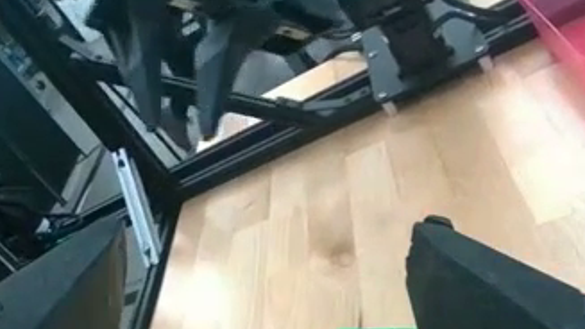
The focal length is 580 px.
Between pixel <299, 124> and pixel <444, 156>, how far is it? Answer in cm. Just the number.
19.2
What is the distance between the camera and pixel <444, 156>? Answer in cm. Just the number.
55.8
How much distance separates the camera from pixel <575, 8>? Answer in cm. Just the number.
60.3
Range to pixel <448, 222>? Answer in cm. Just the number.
48.9
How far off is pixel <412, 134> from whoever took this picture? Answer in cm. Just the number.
61.2
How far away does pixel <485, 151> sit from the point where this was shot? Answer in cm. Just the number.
53.6
